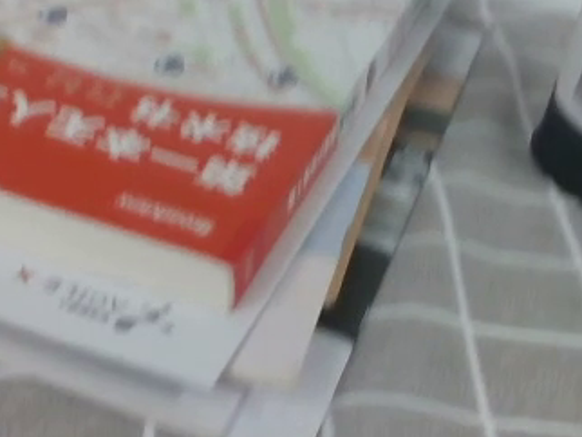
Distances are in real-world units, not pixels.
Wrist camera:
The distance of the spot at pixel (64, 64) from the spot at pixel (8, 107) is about 3.5 centimeters.
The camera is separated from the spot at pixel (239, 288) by 31.1 centimeters.
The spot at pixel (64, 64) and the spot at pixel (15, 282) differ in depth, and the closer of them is the spot at pixel (15, 282).
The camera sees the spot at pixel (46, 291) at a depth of 31.1 centimeters.
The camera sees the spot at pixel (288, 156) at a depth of 35.4 centimeters.
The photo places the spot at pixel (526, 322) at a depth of 35.7 centimeters.
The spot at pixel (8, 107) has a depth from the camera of 35.4 centimeters.
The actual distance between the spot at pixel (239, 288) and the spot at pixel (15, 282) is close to 6.5 centimeters.
